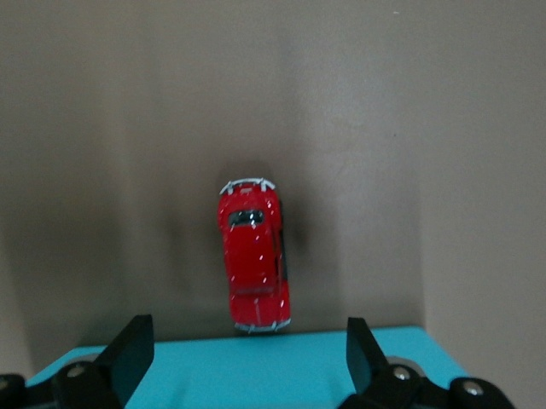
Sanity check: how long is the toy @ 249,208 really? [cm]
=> 11.5 cm
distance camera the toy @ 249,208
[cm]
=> 22.6 cm
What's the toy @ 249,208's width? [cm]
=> 4.3 cm
